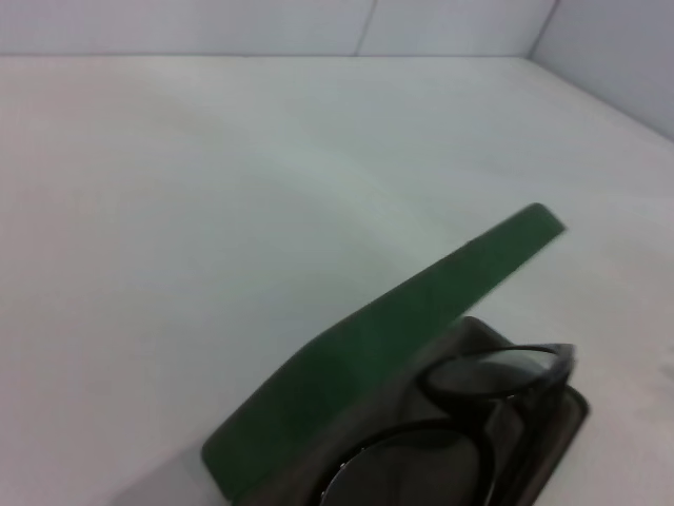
- Estimate how far from the lens the point at column 334, row 217 is. No need to be exact. Answer in a sentence.
- The camera is 35 centimetres from the point at column 334, row 217.
- What is the distance between the camera and the point at column 291, row 16? No need to be exact. Tell me briefly.
- Close to 51 centimetres.
- The point at column 18, row 178 and the point at column 189, row 83: which of them is farther from the lens? Answer in a sentence.
- The point at column 189, row 83 is further away.
- Does the point at column 151, row 445 appear deeper in the image than the point at column 315, row 139?
- No.
- How far from the camera would you say the point at column 575, row 483 is? No need to be exact. Answer in a sentence.
- The point at column 575, row 483 sits about 25 centimetres away.
- How much is the distance from the point at column 18, row 178 to the point at column 151, row 445? No need to be exact. Answer in a sentence.
- It's about 15 centimetres.
